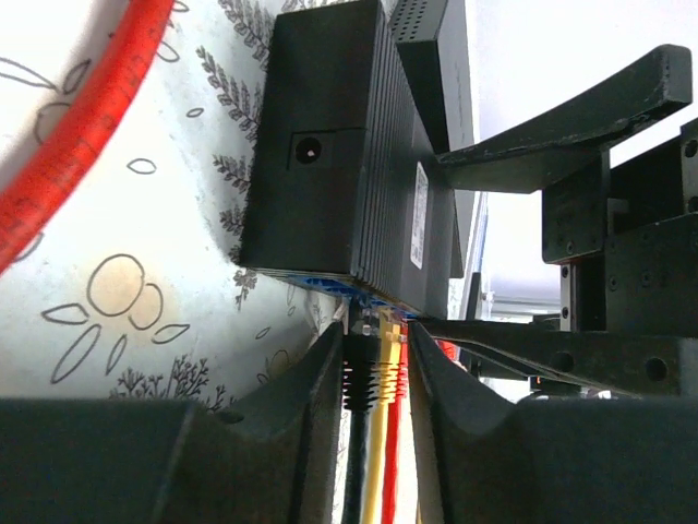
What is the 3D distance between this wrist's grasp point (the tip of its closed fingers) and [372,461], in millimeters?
43

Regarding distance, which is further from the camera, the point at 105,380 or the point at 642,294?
the point at 642,294

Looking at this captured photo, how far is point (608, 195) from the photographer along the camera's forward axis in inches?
7.43

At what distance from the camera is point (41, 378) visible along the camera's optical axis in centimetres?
6.7

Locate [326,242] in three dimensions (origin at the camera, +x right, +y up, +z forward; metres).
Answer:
(-0.005, 0.004, 0.106)

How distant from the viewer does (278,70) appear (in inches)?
4.60

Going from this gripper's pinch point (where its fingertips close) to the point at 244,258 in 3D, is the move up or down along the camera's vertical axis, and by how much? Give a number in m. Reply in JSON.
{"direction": "up", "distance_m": 0.021}

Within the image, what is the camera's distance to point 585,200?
0.197 meters

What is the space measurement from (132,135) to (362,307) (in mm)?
87

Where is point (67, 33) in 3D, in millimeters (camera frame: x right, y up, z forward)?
(-40, 32, 69)

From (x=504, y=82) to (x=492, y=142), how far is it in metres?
0.500

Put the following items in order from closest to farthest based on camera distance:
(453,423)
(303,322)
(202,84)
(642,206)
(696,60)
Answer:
(453,423) < (202,84) < (303,322) < (642,206) < (696,60)

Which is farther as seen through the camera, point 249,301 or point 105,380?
point 249,301

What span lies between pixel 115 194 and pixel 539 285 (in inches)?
34.73

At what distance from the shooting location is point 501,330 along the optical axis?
0.181 m

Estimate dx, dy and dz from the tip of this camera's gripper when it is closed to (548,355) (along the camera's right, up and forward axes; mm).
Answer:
(64, -14, 19)

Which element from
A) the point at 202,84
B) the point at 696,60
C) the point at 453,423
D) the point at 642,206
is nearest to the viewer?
the point at 453,423

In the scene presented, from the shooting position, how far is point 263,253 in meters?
0.109

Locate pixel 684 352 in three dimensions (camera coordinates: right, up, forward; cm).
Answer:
(9.9, -2.7, 13.0)

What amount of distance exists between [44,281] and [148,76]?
0.127 ft

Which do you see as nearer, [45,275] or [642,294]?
[45,275]

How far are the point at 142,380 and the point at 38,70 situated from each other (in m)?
0.050

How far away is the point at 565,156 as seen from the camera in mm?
183

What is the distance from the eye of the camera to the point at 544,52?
0.589 metres

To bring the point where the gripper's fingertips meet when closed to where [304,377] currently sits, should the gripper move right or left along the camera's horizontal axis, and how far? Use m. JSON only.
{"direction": "left", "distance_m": 0.018}

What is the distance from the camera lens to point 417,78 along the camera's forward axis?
0.666ft
